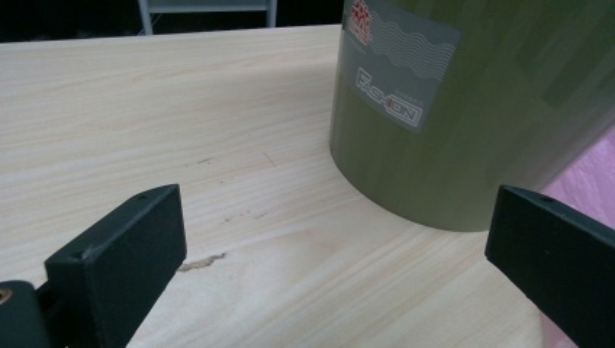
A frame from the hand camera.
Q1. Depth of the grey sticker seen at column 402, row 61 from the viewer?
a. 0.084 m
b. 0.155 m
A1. b

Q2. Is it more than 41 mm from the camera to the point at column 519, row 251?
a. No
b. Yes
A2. b

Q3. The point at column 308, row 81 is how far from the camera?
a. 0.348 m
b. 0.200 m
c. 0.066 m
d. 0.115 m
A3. a

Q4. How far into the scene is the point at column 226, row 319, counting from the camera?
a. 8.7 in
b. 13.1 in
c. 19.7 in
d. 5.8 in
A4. d

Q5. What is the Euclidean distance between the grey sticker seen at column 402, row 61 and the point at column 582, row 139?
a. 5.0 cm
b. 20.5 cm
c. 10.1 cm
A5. c

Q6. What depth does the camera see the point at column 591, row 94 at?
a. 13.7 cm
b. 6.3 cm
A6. a

